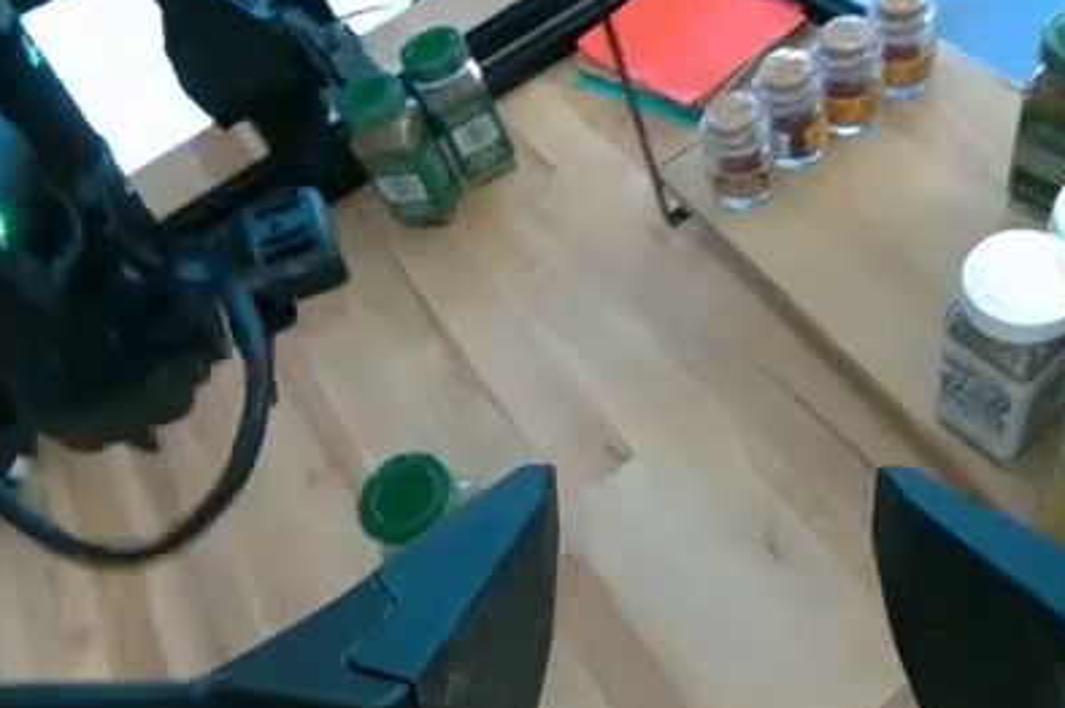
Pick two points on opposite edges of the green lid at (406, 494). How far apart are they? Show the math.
True size ≈ 4.3 cm
Edges: (368, 533), (439, 462)
Apparent size = √((439 - 368)² + (533 - 462)²) = 100 px
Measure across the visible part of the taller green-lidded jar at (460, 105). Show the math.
True size ≈ 11.1 cm
Edges: (421, 32), (499, 175)
Apparent size = √((499 - 421)² + (175 - 32)²) = 163 px
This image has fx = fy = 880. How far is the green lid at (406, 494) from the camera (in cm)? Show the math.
Depth = focal length · true size / apparent size = 880 · 4.3 / 100 = 37.8 cm
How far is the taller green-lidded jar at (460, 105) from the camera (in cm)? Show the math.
Depth = focal length · true size / apparent size = 880 · 11.1 / 163 = 59.9 cm
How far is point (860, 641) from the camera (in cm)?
41.0
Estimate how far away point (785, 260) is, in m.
0.49
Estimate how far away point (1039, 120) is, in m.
0.42
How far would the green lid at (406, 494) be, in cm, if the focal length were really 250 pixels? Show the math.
Depth = focal length · true size / apparent size = 250 · 4.3 / 100 = 10.8 cm
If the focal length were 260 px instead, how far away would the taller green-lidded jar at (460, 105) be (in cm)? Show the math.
Depth = focal length · true size / apparent size = 260 · 11.1 / 163 = 17.7 cm
